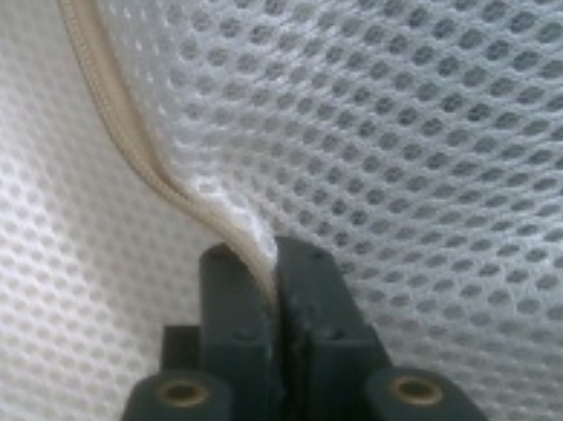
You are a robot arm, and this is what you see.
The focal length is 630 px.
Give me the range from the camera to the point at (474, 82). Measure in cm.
roughly 10.0 cm
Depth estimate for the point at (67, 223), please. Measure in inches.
roughly 4.5 in
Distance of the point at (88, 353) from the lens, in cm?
roughly 11.2 cm
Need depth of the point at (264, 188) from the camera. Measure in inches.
roughly 4.1 in
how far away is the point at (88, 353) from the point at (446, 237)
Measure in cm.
roughly 6.7 cm
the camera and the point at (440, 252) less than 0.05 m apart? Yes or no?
no
